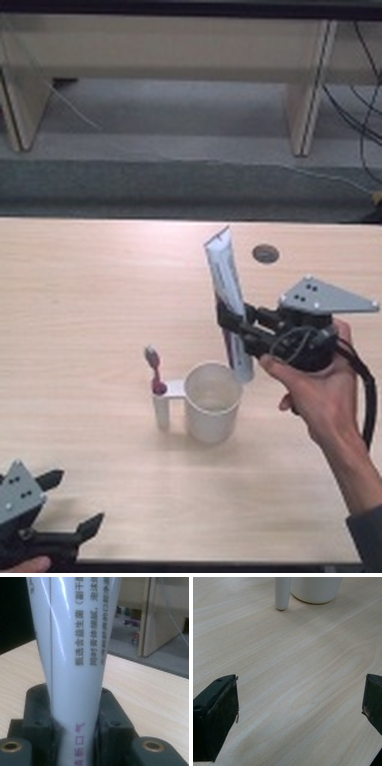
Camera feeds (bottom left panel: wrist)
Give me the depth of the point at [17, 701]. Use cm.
43.6 centimeters

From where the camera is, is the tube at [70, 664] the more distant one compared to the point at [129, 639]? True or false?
false

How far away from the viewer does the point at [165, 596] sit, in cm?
175.7 centimeters

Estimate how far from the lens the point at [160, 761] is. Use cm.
6.6 centimeters

